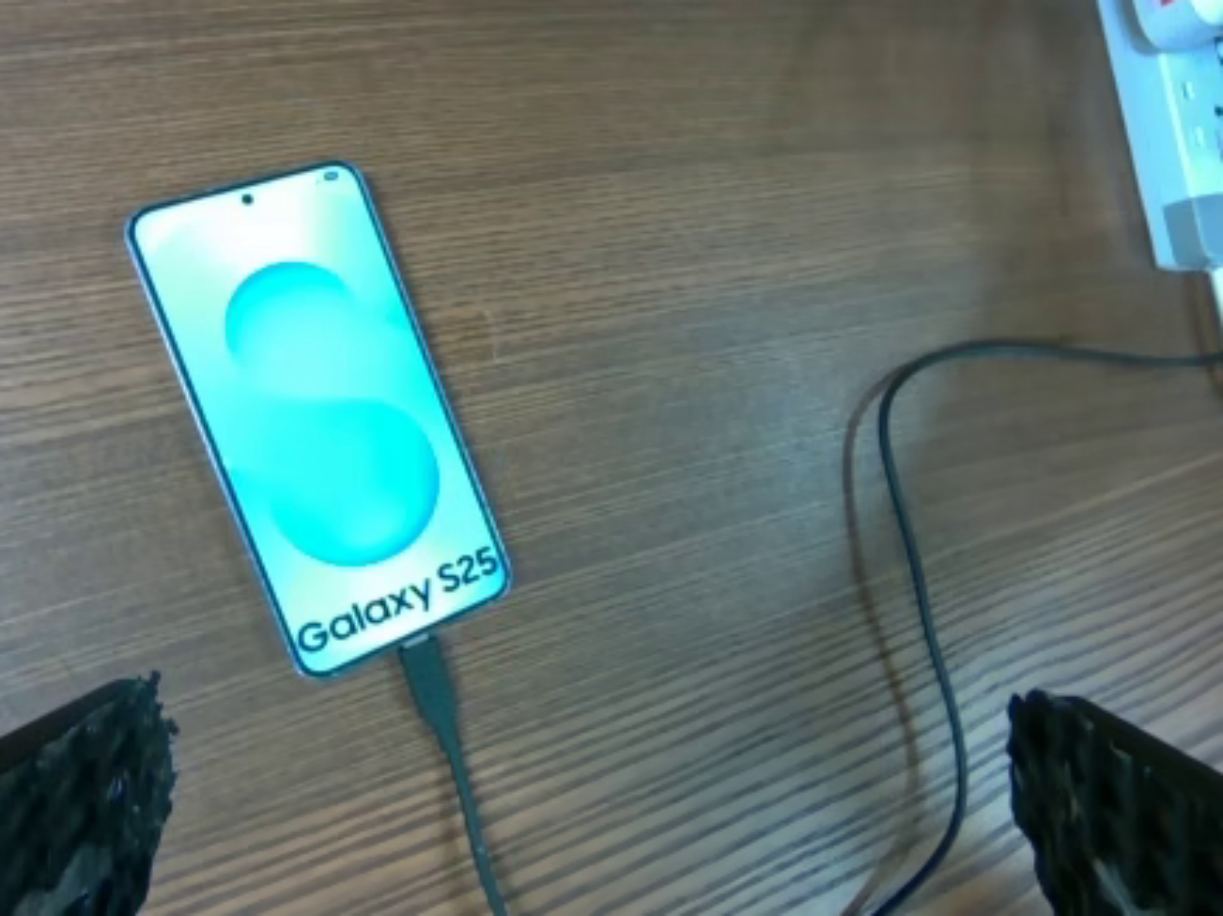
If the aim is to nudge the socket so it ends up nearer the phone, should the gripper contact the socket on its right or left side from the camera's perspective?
right
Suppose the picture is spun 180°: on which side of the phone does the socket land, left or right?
left
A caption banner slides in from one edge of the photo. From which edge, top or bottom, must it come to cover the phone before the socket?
bottom
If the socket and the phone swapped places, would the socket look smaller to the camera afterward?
no
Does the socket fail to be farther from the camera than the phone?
no
